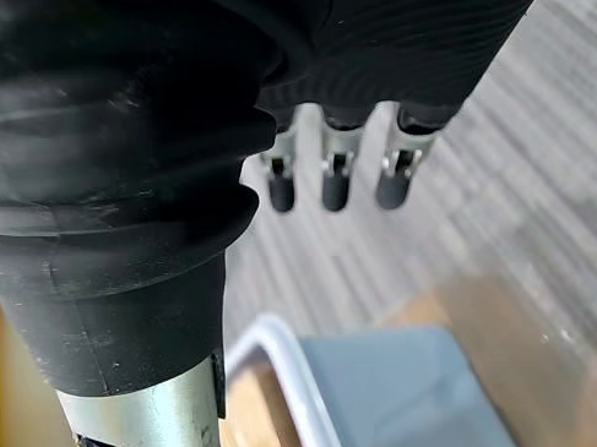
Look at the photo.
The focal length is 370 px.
- What's the camera-distance offset of the surface at column 310, row 249 beyond the surface at column 119, row 355?
[A] 88.1 cm
[B] 42.1 cm
- A
- What's the camera-distance offset of the surface at column 573, row 41 beyond the surface at column 49, row 344?
[A] 43.3 cm
[B] 20.1 cm
- A
- What's the camera-distance offset of the surface at column 560, row 436 beyond the surface at column 134, row 323?
[A] 86.7 cm
[B] 45.3 cm
- B
- how far the surface at column 314, row 93 from the surface at column 310, row 249
[A] 52.2 cm
[B] 144.0 cm
[C] 86.7 cm
- C
- Tell me the distance between the camera and the surface at column 314, row 93.
[A] 5.7 cm
[B] 8.6 cm
- B
- Find the distance between the surface at column 49, row 344 and the surface at column 134, row 323. (Unit: centimetres)
- 1.5 cm
